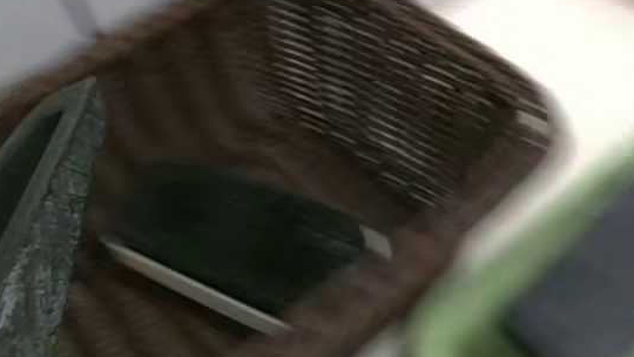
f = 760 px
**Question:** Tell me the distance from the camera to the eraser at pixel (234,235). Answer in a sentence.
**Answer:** The distance from the camera to the eraser at pixel (234,235) comes out to 33.7 cm.

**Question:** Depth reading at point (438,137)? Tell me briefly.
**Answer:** The camera is separated from point (438,137) by 34.3 cm.

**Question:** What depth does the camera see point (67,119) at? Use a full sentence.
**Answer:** From where the picture was taken, point (67,119) is about 11.0 cm away.

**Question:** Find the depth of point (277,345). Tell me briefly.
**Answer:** The camera depth at point (277,345) is 23.8 cm.

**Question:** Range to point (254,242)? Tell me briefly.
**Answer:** The z-distance from the camera to point (254,242) is 33.3 cm.

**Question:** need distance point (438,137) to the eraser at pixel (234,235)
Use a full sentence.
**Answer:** In the real scene, point (438,137) and the eraser at pixel (234,235) are separated by 10.1 cm, point to point.

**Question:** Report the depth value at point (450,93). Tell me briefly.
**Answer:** Looking through the camera, point (450,93) is about 32.3 cm away.

